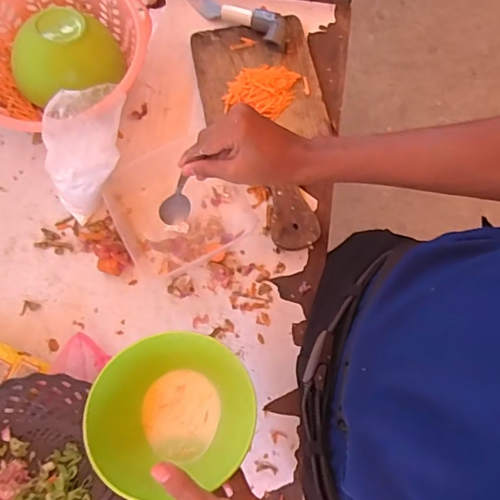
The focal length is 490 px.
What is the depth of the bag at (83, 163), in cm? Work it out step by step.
Endpoints: (97, 85), (82, 225)
Real size ≈ 16.5 cm
Size in the image = √((97 − 82)² + (225 − 85)²) = 141 px
Distance = focal length × real size / size in the image = 490 × 16.5 / 141 = 57.3 cm
